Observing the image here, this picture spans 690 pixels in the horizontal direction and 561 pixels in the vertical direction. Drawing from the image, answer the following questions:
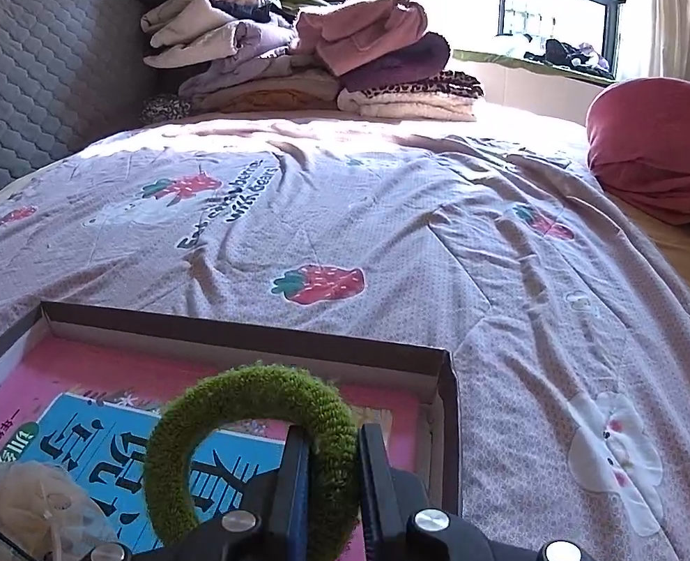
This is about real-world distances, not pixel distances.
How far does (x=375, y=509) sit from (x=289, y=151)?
624 mm

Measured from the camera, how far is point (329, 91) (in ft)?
3.567

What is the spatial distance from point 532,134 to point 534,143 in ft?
0.399

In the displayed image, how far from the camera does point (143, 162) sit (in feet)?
2.083

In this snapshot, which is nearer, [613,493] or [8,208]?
[613,493]

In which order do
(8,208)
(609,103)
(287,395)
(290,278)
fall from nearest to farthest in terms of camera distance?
(287,395), (290,278), (8,208), (609,103)

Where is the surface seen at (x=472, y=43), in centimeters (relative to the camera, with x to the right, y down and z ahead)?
(84.6, -160.0, 246.1)

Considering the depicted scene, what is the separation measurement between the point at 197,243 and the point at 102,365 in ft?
0.556

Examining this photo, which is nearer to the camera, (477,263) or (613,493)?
(613,493)

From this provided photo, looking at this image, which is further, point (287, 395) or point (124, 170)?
point (124, 170)

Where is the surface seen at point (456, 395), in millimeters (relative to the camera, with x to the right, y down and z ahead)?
(54, 54, 195)

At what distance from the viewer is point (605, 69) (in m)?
2.232

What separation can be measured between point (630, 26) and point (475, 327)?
3233 mm

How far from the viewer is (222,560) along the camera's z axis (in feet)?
0.201

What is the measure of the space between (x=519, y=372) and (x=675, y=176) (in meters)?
0.510

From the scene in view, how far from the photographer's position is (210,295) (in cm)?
32.9

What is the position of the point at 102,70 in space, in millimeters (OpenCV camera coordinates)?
(-668, -614, 962)

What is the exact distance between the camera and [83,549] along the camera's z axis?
11.5 centimetres

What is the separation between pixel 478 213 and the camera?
18.02 inches

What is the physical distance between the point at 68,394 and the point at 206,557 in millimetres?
227

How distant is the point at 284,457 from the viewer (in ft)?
0.320

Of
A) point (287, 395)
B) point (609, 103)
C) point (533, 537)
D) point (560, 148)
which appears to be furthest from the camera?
point (560, 148)

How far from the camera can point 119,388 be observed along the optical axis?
23.4 cm
